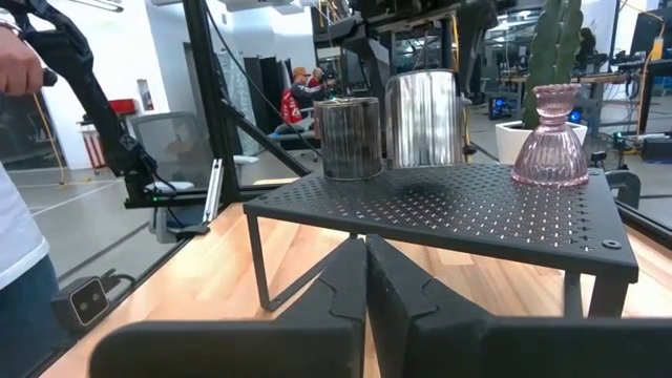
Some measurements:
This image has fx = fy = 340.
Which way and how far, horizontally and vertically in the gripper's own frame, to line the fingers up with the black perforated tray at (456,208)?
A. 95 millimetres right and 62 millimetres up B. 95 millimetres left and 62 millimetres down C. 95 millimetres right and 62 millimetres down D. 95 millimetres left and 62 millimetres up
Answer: C
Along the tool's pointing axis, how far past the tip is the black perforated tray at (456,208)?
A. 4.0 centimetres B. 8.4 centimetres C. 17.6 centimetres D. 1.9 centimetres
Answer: C
